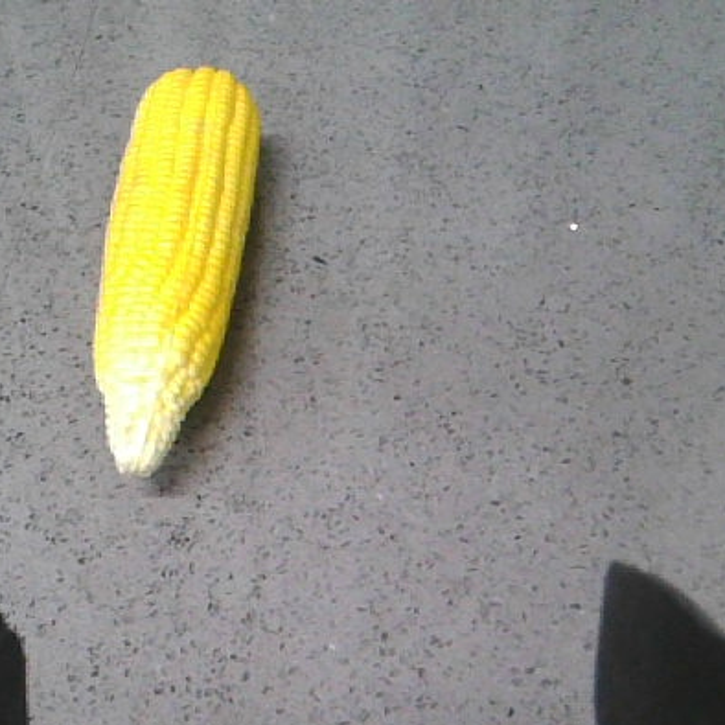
**Question:** Find: distance between gripper tips and the corn at (177, 229).
A. 22.1 centimeters
B. 12.5 centimeters
**Answer:** A

